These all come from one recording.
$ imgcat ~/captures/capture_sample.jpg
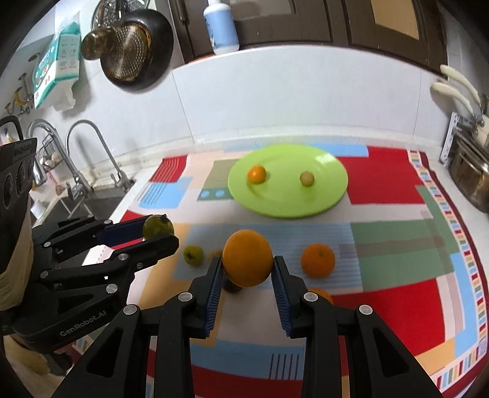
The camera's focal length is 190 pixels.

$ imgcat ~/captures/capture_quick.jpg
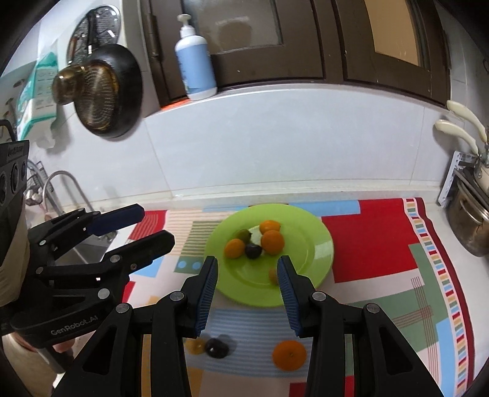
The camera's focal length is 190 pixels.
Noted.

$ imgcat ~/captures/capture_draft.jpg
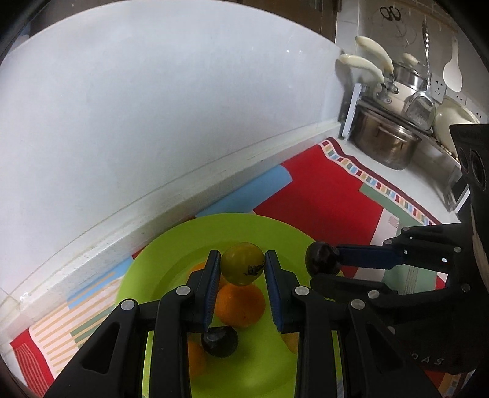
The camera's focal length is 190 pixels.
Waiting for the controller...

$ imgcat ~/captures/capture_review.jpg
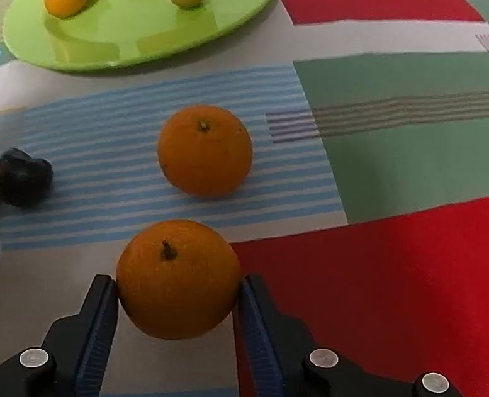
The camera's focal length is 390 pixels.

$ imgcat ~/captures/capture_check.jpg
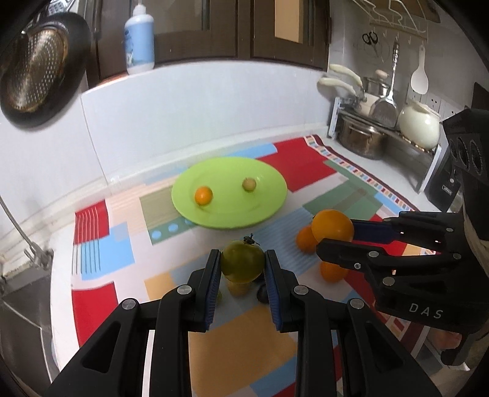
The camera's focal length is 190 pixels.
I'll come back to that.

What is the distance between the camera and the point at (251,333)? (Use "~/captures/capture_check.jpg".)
17.8 centimetres
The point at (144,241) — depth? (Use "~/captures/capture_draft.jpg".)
17.5 centimetres
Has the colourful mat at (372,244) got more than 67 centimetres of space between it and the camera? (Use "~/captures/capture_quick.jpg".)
no
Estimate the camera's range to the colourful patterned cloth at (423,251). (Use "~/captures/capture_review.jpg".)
16.0 centimetres
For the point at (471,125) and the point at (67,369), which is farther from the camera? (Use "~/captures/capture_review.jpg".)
the point at (471,125)
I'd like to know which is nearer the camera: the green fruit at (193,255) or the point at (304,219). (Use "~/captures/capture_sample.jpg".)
the green fruit at (193,255)
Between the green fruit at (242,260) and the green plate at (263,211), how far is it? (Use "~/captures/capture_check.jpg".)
20.8 centimetres
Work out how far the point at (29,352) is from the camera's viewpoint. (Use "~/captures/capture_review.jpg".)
7.0 centimetres
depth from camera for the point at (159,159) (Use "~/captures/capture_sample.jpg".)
48.5 centimetres
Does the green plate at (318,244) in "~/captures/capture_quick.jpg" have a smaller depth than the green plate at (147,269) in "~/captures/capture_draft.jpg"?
no
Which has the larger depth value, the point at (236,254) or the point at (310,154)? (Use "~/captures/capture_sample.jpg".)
the point at (310,154)
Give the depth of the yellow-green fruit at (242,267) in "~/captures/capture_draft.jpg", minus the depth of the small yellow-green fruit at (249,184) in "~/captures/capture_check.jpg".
-24.2 centimetres
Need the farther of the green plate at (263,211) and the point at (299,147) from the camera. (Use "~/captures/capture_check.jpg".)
the point at (299,147)
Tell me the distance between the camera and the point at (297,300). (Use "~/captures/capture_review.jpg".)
15.1 centimetres
